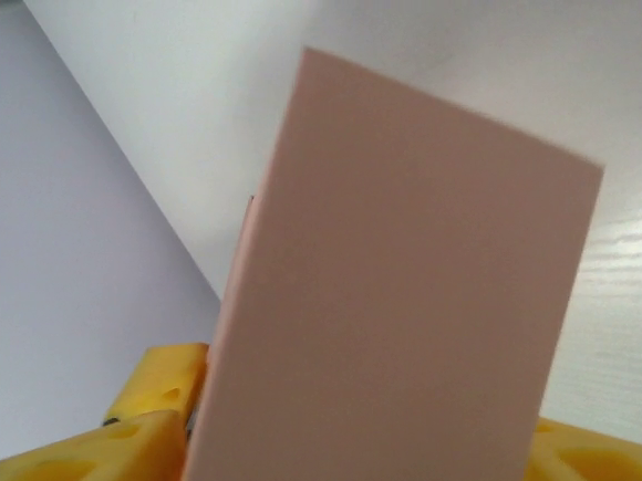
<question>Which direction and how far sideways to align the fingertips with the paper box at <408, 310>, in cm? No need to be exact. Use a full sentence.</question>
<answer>Measured sideways from the fingers, the position of the paper box at <408, 310> is 1cm to the right.</answer>
